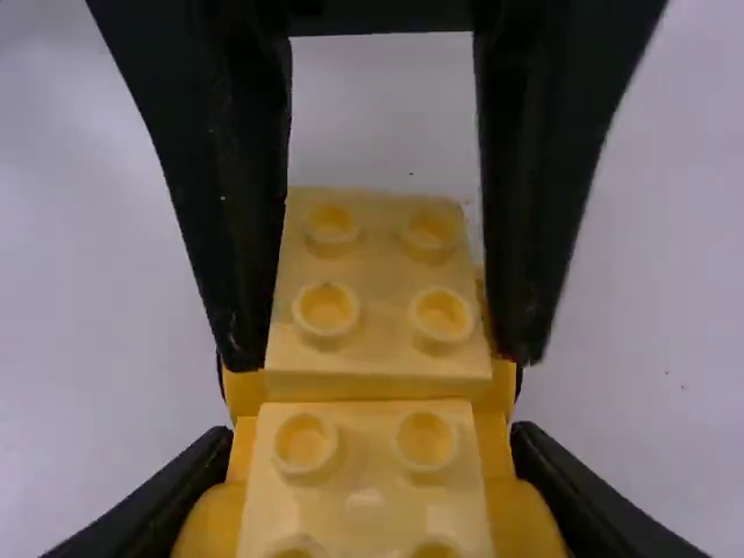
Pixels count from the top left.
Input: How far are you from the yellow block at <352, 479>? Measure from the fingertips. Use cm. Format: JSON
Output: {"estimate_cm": 3.6}
